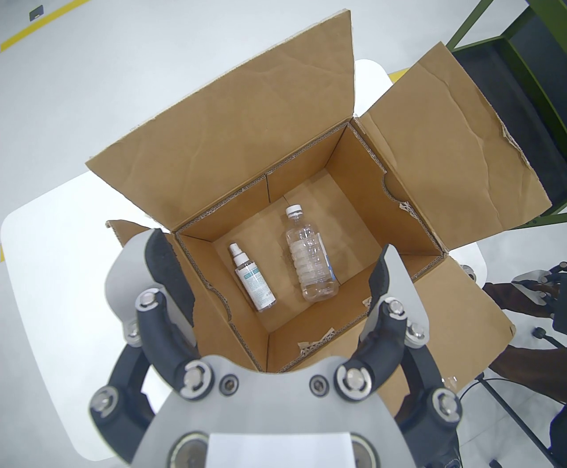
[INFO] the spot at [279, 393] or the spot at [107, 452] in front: the spot at [279, 393]
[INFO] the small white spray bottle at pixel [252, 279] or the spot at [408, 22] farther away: the spot at [408, 22]
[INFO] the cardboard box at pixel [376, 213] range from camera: 0.374 m
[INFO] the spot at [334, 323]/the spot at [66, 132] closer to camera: the spot at [334, 323]
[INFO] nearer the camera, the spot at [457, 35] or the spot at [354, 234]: the spot at [354, 234]
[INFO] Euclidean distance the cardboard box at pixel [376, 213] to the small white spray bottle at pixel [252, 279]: 0.254 m
